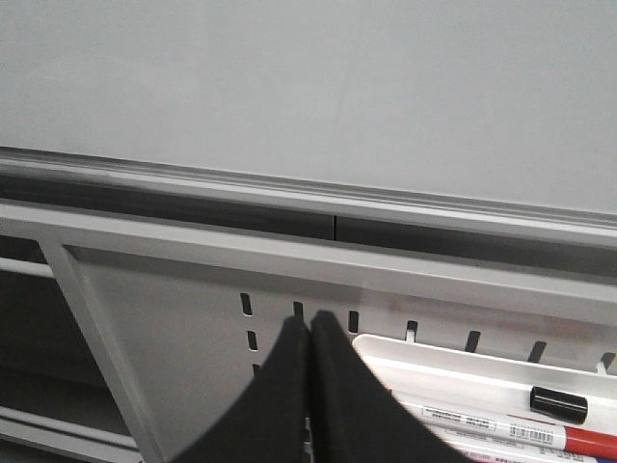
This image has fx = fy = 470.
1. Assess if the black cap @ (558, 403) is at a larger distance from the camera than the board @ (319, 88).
Yes
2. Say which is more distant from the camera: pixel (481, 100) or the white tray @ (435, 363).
Looks like the white tray @ (435, 363).
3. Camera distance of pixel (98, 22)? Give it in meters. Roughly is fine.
I'd say 0.25 m.
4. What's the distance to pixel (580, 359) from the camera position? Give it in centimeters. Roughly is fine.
33 cm.
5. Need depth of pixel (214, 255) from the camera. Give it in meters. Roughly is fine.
The camera is 0.32 m from pixel (214, 255).
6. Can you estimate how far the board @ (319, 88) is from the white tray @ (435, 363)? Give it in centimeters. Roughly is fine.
Approximately 22 cm.
